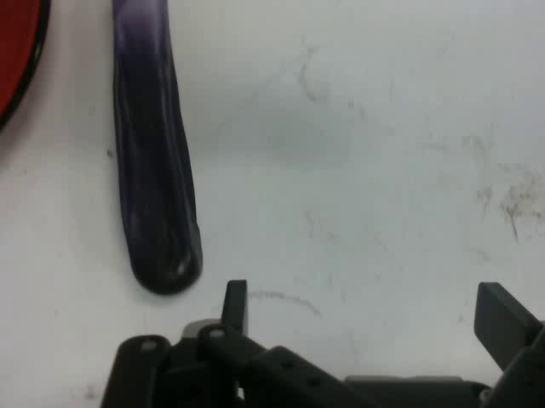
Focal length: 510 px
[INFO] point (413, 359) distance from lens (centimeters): 32.3
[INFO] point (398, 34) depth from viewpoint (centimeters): 30.8
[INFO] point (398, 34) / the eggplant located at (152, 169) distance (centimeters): 16.5
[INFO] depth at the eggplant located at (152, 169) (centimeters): 29.7
